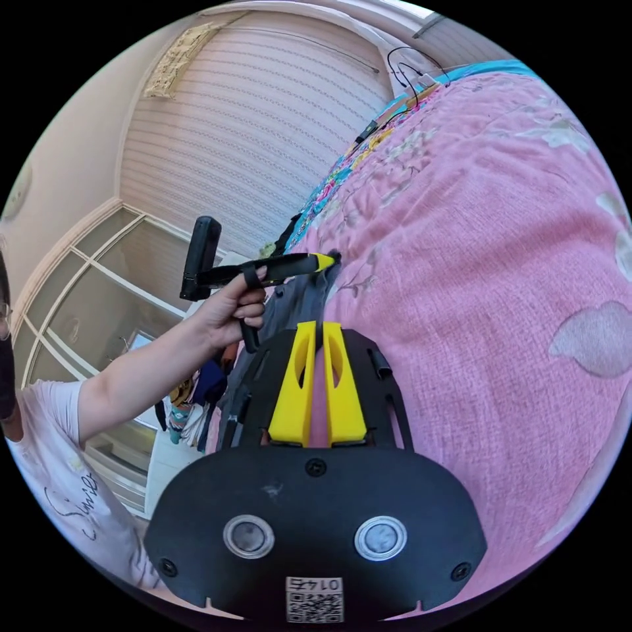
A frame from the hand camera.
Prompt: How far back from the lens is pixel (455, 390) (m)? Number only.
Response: 0.068

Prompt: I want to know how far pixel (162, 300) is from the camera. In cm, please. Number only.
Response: 158.0

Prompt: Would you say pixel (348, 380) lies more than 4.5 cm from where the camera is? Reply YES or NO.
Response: YES

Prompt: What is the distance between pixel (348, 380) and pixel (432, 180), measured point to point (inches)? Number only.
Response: 8.4

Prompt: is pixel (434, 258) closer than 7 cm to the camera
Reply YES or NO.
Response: NO

